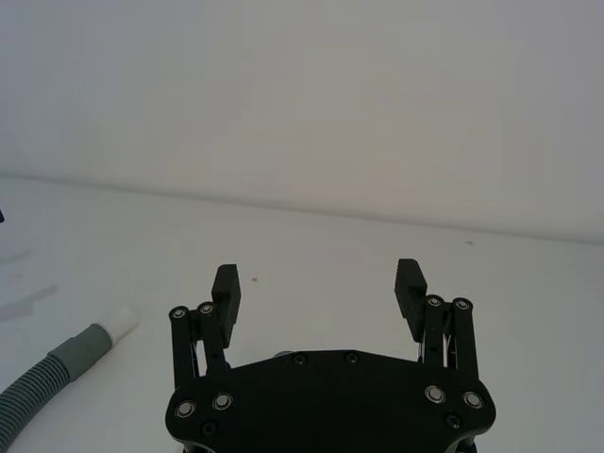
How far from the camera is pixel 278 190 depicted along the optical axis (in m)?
0.496

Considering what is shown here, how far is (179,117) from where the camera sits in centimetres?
46.3

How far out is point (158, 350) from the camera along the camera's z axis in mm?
291

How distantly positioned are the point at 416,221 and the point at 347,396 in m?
0.404

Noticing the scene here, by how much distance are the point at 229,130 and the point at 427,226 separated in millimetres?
275

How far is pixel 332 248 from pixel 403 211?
12.5 cm

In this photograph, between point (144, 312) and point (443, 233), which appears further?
point (443, 233)

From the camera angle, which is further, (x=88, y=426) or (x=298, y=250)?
(x=298, y=250)

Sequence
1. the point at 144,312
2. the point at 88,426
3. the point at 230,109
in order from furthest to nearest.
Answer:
the point at 230,109 → the point at 144,312 → the point at 88,426

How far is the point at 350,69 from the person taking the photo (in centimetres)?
39.3

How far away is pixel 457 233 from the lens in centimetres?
45.0

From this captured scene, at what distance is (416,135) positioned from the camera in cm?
42.1

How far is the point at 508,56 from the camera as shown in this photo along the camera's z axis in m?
0.358

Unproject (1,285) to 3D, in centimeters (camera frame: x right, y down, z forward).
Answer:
(-28.4, 5.6, 34.4)

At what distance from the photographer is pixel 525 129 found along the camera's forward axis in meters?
0.395

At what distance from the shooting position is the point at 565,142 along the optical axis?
1.297 feet

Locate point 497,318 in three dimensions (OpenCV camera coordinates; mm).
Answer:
(175, 83, 332)

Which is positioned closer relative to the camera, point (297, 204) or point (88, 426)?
point (88, 426)

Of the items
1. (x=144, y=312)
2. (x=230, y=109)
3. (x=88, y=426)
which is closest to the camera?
(x=88, y=426)

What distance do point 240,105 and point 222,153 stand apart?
0.071 metres

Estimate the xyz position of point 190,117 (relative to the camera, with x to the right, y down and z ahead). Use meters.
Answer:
(-0.142, -0.136, 0.461)

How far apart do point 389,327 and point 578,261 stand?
0.255 meters

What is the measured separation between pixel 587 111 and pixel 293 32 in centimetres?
31.2
